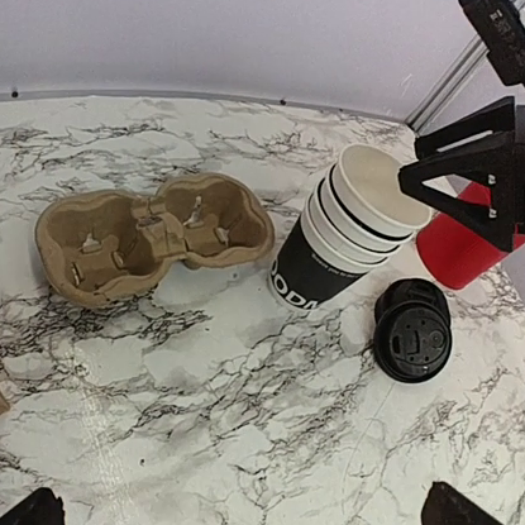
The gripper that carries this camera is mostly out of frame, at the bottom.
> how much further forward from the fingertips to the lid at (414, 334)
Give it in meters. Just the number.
0.297
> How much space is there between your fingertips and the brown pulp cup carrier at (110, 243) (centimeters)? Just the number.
32.6
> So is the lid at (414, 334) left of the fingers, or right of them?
right
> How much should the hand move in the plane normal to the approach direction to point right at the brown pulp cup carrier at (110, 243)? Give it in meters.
left 0.119, down 0.030
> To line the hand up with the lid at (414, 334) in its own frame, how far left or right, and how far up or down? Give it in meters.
right 0.180, down 0.124
